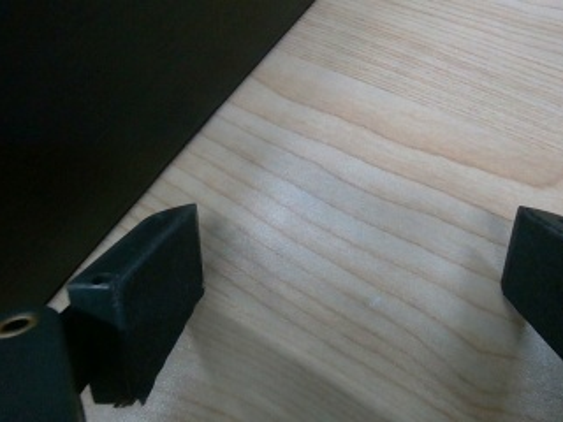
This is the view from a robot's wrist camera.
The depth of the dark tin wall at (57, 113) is 8.2 cm.
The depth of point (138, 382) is 6.7 cm.
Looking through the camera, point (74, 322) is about 6.3 cm away.
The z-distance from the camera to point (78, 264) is 10.6 cm.
